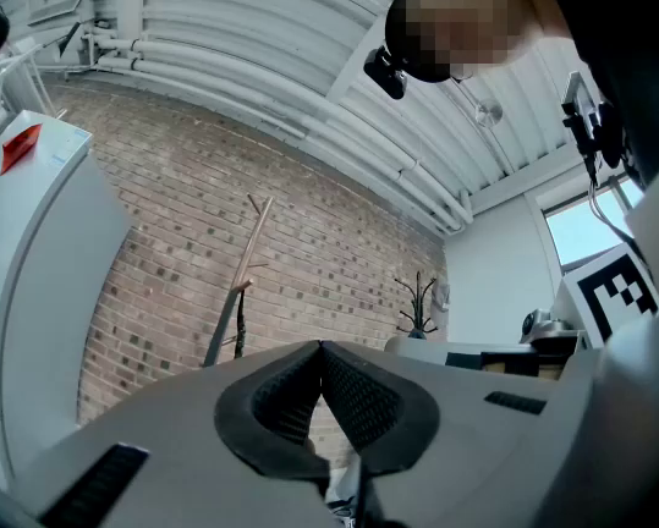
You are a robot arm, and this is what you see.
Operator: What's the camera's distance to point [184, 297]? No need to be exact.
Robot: Approx. 28 in
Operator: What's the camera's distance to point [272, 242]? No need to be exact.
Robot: Approx. 40 in
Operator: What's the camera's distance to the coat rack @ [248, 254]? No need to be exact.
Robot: Approx. 24 in
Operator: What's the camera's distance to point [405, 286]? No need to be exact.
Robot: Approx. 59 in
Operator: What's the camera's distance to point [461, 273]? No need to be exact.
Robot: Approx. 73 in
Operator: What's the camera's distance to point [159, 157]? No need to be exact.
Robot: Approx. 29 in
